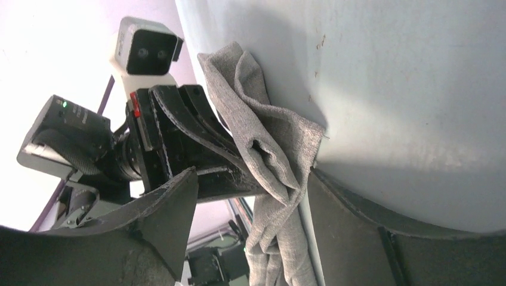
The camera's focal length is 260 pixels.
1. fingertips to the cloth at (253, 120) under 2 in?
yes
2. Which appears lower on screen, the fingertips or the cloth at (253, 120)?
the fingertips
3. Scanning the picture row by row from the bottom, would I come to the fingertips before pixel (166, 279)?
no
